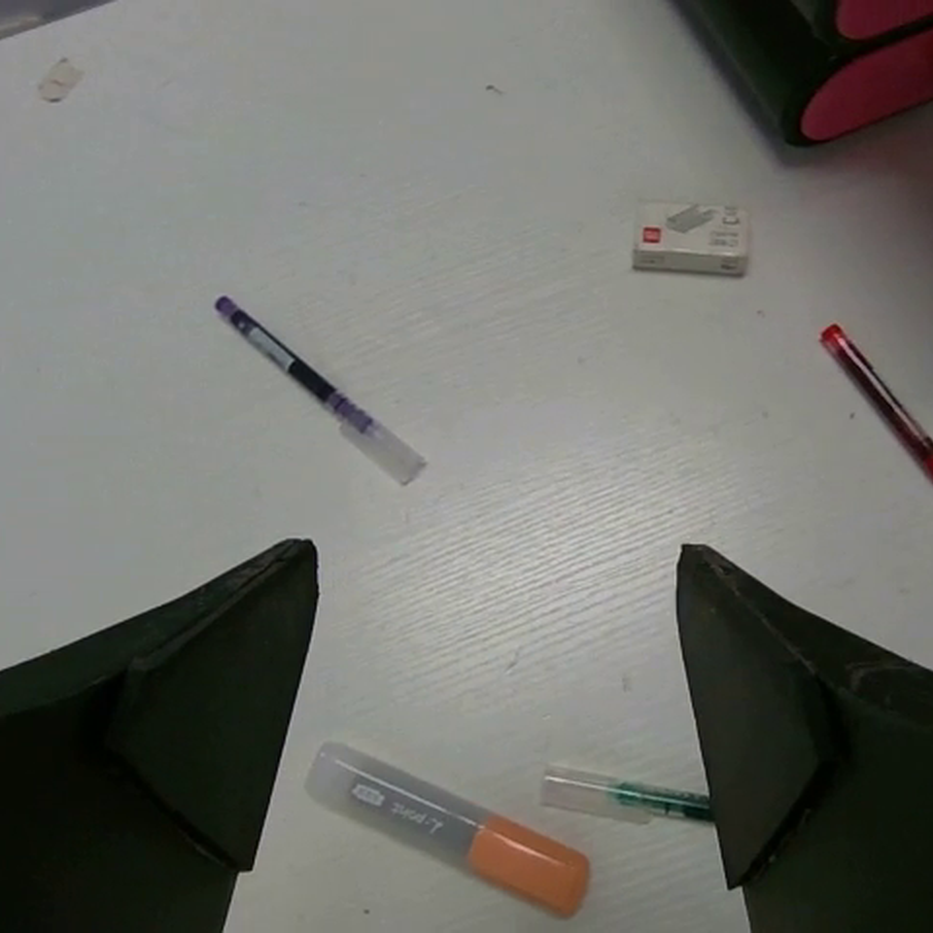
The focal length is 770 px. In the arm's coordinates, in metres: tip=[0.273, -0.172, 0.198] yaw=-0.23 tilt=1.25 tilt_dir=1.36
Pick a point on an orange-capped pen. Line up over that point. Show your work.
Orange-capped pen: pixel (446, 827)
Where the gripper would land: (531, 669)
Error right in the image ≈ -0.035 m
Error up in the image ≈ -0.063 m
Image right, in the arm's axes = (cos(yaw), sin(yaw)) = (cos(-0.23), sin(-0.23)) = (0.974, -0.228)
Image up, in the arm's axes = (-sin(yaw), cos(yaw)) = (0.228, 0.974)
Move = error right × image right + error up × image up = -0.035 × (0.974, -0.228) + (-0.063) × (0.228, 0.974) = (-0.048, -0.053) m
Goal = tip + move = (0.273, -0.172) + (-0.048, -0.053) = (0.225, -0.225) m
Distance to move = √((-0.048)² + (-0.053)²) = 0.072 m
Lined up before moving (within 0.02 m)? 0.072 ≥ 0.02, so no
